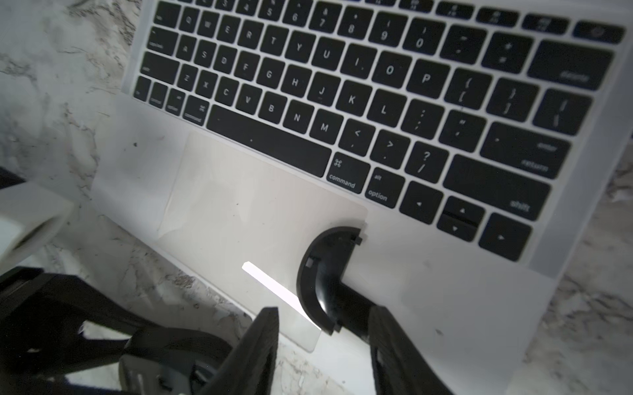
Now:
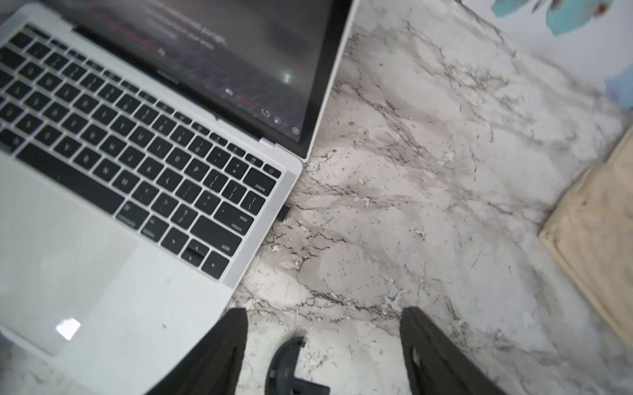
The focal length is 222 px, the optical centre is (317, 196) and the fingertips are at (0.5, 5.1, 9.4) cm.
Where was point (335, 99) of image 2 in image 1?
out of view
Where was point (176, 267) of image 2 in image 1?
[437, 242]
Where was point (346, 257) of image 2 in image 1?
out of view
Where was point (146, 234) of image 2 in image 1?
[375, 197]
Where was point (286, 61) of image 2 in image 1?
out of view
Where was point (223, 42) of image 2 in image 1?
out of view
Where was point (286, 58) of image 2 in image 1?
out of view
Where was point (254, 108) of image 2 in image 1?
out of view
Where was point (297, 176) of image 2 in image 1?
out of view
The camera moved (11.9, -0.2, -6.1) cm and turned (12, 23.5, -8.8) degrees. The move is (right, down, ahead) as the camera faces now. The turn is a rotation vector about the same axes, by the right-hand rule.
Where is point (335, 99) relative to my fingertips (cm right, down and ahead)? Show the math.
Match in image 1: out of view, so can't triangulate
Estimated depth: about 23.9 cm
Right of the camera: about 1.9 cm
Down from the camera: about -9.7 cm
From the fingertips = (right, down, depth) - fingertips = (1.9, -9.7, 23.9) - (0.5, 5.1, 9.4) = (1.4, -14.8, 14.5) cm
Would closing now pinch that exact spot? no
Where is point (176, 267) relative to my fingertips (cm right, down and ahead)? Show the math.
Match in image 1: (437, 242)
Lens distortion: small
Without the rotation = (437, 242) rotated by (-12, -23.5, 8.8) degrees = (329, 296)
Parallax in x = 329 - 176 = 153 px
Pixels from centre = 329 - 317 = 12 px
Depth = (focal length * move right - pixels from centre * move ahead) / parallax = (222 * 11.9 - 12 * (-6.1)) / 153 = (2641.8 - (-73.2)) / 153 = 2715 / 153 = 17.7 cm
Right of the camera: about -11.3 cm
Down from the camera: about 5.3 cm
From the fingertips = (right, down, depth) - fingertips = (-11.3, 5.3, 17.7) - (0.5, 5.1, 9.4) = (-11.8, 0.2, 8.3) cm
Would closing now pinch that exact spot? no
